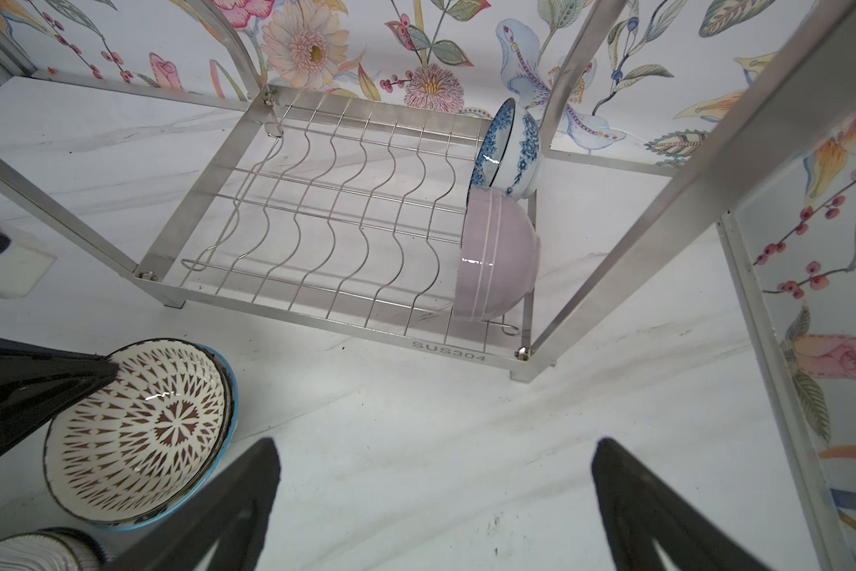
lateral delta fingertips to the lilac bowl near (501, 242)
(Unit: centimeters) Return JSON. Use signs: + is left.
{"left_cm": -5.3}
Estimate the straight-line distance from the gripper tips to the white lattice bowl near (137, 444). (Unit: centimeters) Return JSON.
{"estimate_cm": 30.5}
How far are the fingers' ends from the blue floral bowl near (510, 150), in centimeters? Return JSON.
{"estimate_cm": 26.4}
